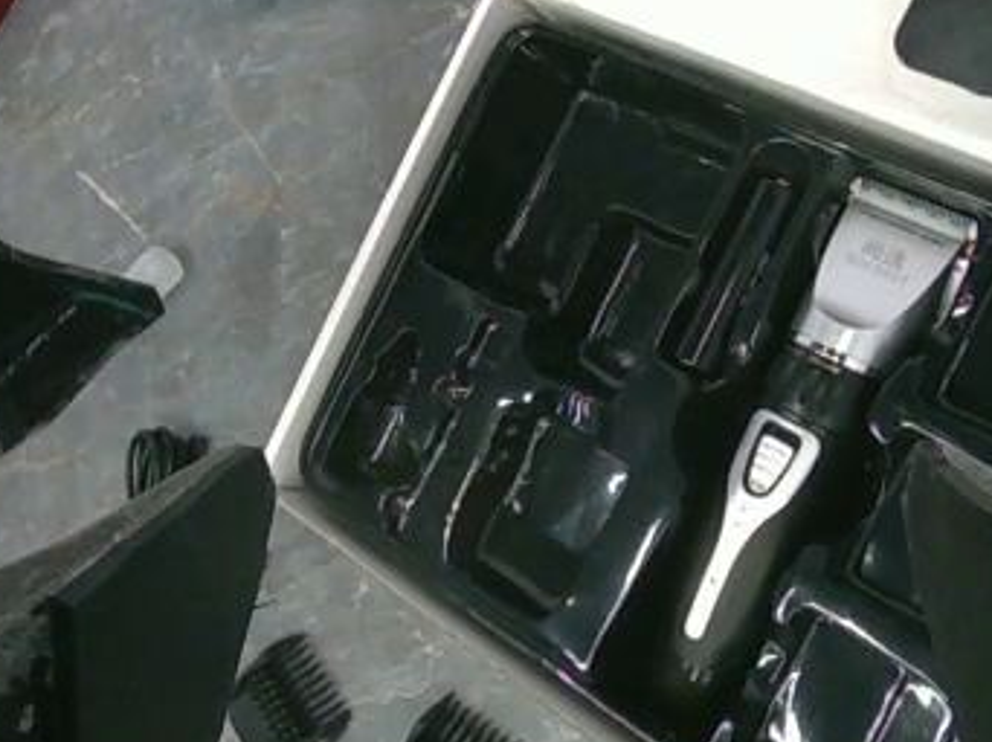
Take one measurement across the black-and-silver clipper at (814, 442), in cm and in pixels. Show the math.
Real span ≈ 17.3 cm
Edge pixels: (698, 711), (920, 201)
Span in the image = √((920 − 698)² + (711 − 201)²) = 556 px
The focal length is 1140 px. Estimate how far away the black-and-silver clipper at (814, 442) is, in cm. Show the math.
Depth = focal length × real span ÷ span in the image = 1140 × 17.3 ÷ 556 = 35.5 cm
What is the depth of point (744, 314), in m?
0.363
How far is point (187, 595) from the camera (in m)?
0.120
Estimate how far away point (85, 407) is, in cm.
55.9
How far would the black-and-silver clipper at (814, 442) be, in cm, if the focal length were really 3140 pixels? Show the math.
Depth = focal length × real span ÷ span in the image = 3140 × 17.3 ÷ 556 = 97.7 cm
